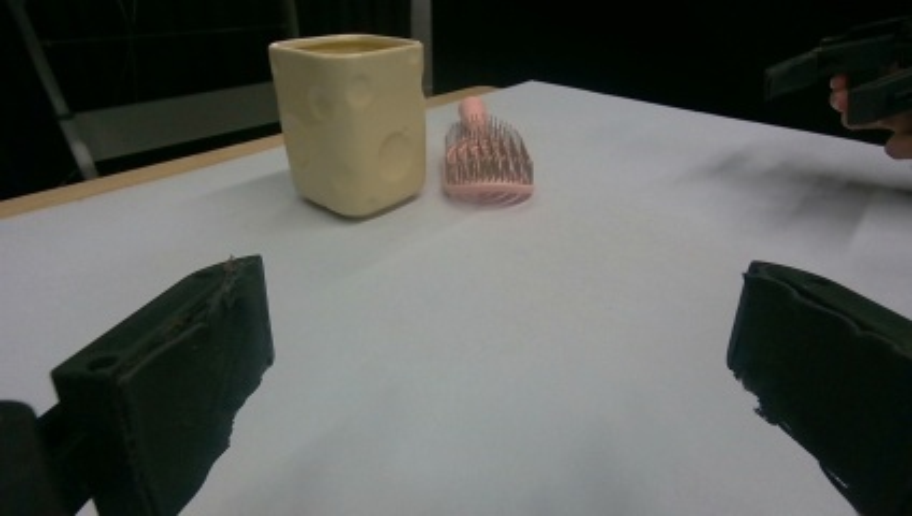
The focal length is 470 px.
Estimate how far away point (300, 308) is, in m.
0.248
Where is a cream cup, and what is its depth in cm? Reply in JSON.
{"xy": [349, 121], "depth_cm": 28.8}
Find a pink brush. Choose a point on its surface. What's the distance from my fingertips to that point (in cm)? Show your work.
Where the fingertips would meet: at (495, 289), depth ≈ 11.4 cm
Pink brush: at (489, 162), depth ≈ 35.6 cm
Forward = object depth - fingertip depth = 35.6 - 11.4 = 24.2 cm
Right of the fingertips ≈ 1.6 cm
Down from the fingertips ≈ -8.1 cm
Distance = sqrt(forward^2 + right^2 + down^2) = sqrt(24.2^2 + 1.6^2 + (-8.1)^2) = 25.6 cm
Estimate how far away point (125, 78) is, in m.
1.440
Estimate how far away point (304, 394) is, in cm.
19.9
